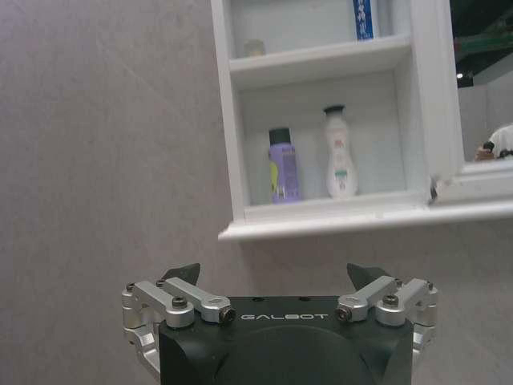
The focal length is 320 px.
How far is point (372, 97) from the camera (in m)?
0.54
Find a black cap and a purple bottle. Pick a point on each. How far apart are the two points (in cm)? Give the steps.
Black cap: pixel (278, 135), depth ≈ 50.5 cm
Purple bottle: pixel (282, 152), depth ≈ 49.9 cm
Offset in the image plane ≈ 2.8 cm
Depth offset = 50.5 - 49.9 = 0.6 cm
Distance = √(offset in the image plane² + depth offset²) = √(2.8² + 0.6²) = 2.9 cm
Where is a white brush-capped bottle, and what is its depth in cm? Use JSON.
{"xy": [341, 178], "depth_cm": 50.2}
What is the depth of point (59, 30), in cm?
61.4
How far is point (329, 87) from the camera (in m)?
0.55
